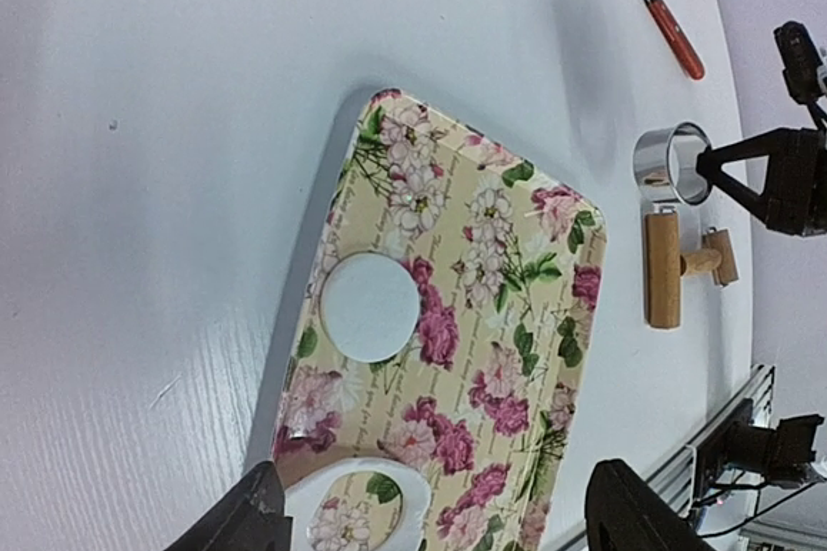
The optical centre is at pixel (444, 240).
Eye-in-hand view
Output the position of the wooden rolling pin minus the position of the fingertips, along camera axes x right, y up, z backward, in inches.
(7.9, 1.2, -12.2)
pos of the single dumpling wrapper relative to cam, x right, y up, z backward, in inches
(-1.5, -1.3, -9.5)
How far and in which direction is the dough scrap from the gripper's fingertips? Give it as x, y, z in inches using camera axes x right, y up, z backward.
(-2.0, -4.2, -5.3)
